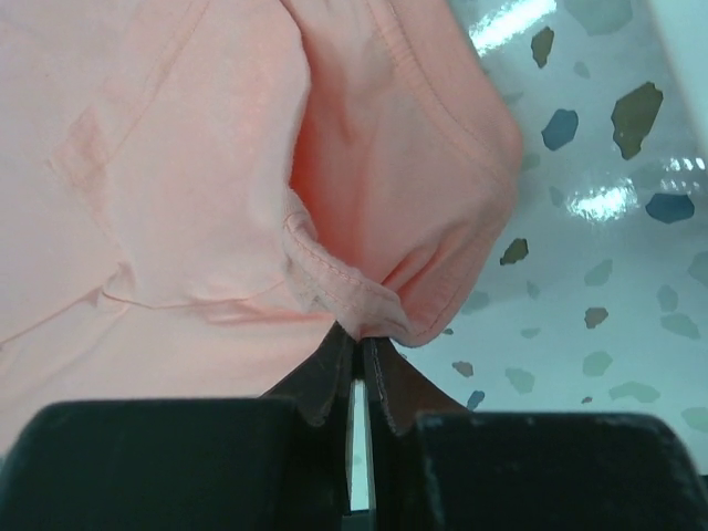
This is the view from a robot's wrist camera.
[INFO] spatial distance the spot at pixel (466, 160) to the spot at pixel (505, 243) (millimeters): 41
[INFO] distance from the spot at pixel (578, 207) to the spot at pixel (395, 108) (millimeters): 86
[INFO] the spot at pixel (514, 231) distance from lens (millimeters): 190
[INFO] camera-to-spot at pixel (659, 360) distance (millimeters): 186
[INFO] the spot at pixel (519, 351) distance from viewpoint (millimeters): 208
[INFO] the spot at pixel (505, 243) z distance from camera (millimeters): 193
